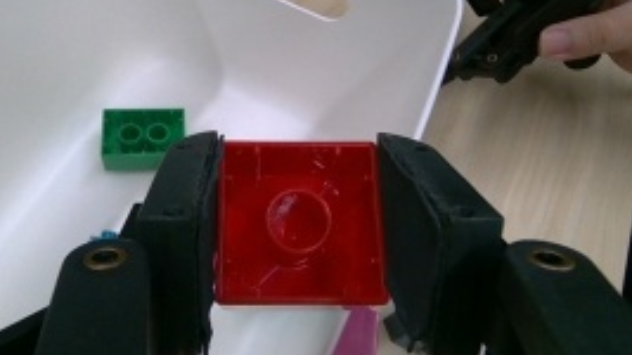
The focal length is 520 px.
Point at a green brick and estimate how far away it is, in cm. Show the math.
Location: (143, 131)
Endpoints: (143, 110), (143, 169)
Apparent span = 169 - 110 = 59 px
Physical span ≈ 3.5 cm
Distance from the camera = focal length × physical span / apparent span = 520 × 3.5 / 59 = 30.8 cm
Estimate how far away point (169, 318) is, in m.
0.08
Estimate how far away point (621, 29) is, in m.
0.27
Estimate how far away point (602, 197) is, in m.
0.34
